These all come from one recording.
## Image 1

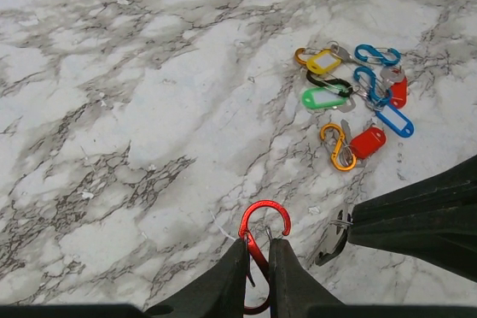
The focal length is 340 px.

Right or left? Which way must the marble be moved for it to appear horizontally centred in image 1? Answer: right
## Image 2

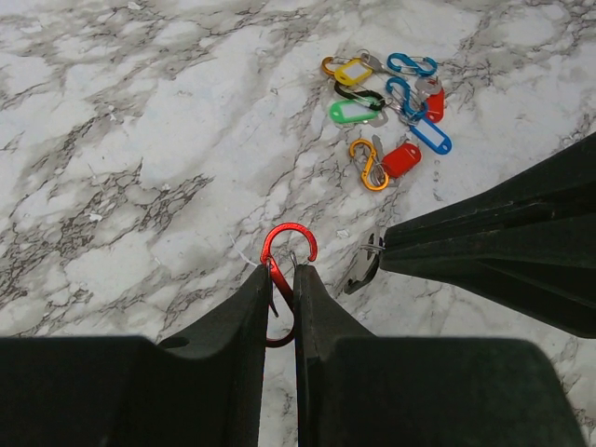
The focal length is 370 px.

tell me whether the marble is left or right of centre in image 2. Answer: left
